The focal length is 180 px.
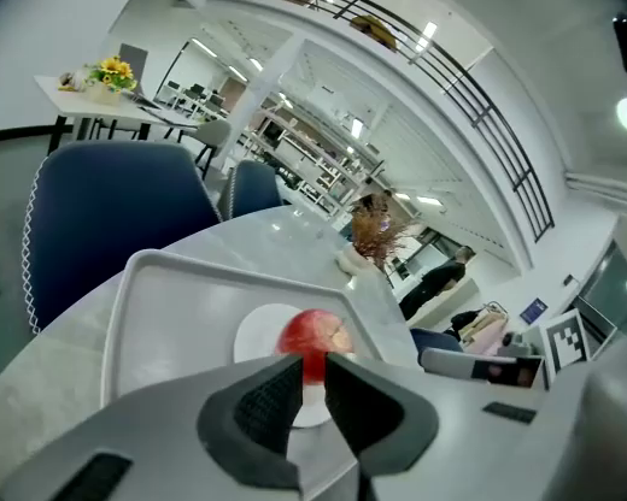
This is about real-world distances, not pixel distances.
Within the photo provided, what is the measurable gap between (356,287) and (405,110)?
8.774 feet

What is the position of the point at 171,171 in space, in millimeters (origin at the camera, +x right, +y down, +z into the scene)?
(-257, -149, 274)

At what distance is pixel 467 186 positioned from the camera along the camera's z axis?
7.527ft

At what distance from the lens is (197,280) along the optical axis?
197mm

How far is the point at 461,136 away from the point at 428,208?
10.360ft

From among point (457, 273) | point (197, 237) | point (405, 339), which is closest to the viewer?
point (197, 237)

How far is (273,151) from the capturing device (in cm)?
233.2

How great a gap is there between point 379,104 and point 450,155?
5.150 feet

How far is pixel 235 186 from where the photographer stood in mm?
501

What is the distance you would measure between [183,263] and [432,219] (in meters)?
5.96

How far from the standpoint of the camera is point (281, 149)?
2.31 m

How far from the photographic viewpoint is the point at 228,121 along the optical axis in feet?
7.02

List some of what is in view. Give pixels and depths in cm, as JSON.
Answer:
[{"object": "apple", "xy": [316, 331], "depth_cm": 15.2}]

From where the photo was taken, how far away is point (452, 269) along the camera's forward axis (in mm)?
2096

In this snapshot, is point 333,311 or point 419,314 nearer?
point 333,311

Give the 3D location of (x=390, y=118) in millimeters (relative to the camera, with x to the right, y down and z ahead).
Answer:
(1394, -2459, 2865)

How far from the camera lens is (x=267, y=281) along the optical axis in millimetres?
267

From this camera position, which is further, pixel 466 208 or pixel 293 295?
pixel 466 208
